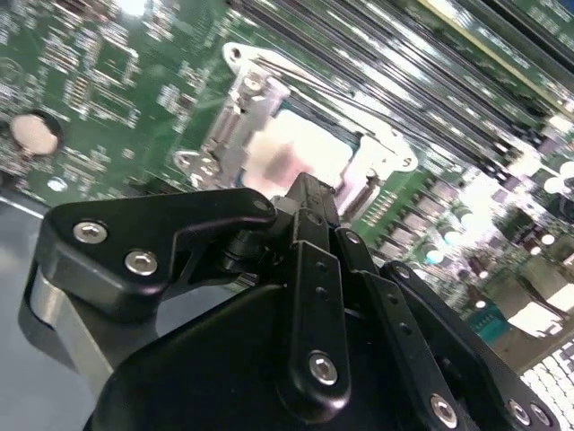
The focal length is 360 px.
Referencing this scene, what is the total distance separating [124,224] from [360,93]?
0.120 m

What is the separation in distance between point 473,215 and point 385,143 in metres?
0.061

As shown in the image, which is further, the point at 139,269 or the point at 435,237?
the point at 435,237

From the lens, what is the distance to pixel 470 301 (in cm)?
21.9

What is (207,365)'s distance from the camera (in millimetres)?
63

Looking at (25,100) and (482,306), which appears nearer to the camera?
(25,100)

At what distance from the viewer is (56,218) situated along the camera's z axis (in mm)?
71

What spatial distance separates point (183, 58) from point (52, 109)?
70 millimetres

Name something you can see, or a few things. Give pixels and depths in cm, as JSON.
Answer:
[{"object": "metal-framed socket", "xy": [235, 116], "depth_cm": 16.1}, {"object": "cpu", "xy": [296, 151], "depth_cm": 16.7}]

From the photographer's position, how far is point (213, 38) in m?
0.151

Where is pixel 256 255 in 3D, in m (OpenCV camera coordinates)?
(-0.009, 0.013, 0.113)

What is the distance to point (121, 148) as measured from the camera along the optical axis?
176 millimetres

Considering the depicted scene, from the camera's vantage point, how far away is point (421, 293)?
4.43 inches

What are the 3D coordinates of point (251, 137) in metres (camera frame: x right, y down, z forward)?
(-0.016, -0.035, 0.165)

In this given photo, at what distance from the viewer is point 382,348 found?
0.267 ft

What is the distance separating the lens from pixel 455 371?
9.7 centimetres

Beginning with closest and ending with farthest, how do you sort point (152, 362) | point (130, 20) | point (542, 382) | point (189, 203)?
point (152, 362) → point (189, 203) → point (130, 20) → point (542, 382)

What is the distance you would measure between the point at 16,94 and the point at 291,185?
0.136 metres
